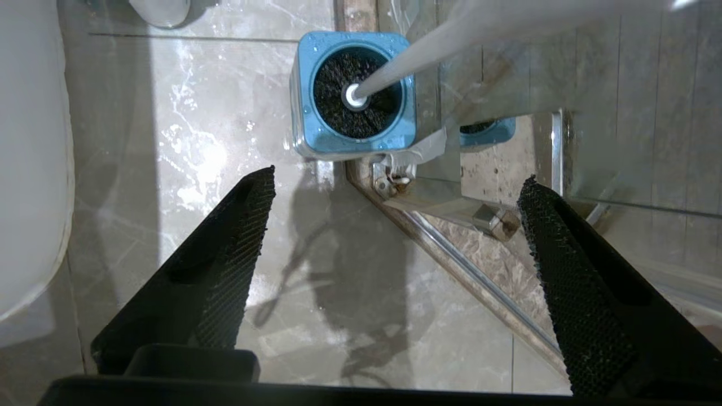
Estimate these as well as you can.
**Assess if point (496, 134) is at a larger distance from the camera than point (501, 250). (Y/N)**
N

**From the camera, how far is point (133, 177)? Give it in inches. A rough figure will do. Leave out the unit.**
17

**Need the closer of point (456, 236) and point (546, 359) to the camera.**
point (456, 236)

**depth from camera for point (96, 215)
Give it in inches. A rough figure will do. Leave out the unit.**
17

**How far off is point (19, 261) from whoever took this picture? Give it in inches. A rough figure will do. Leave out the unit.**
15

